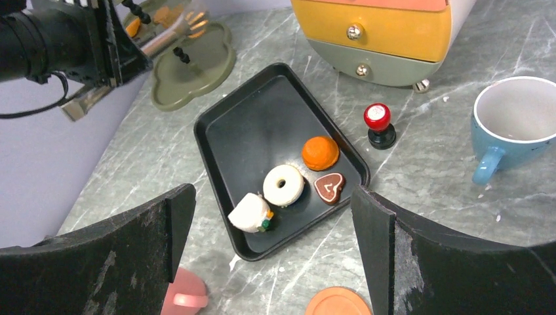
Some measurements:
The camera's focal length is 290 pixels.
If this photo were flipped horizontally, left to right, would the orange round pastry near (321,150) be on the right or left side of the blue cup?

Right

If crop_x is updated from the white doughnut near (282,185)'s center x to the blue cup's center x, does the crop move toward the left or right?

Right

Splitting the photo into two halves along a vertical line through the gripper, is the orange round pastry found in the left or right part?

Right

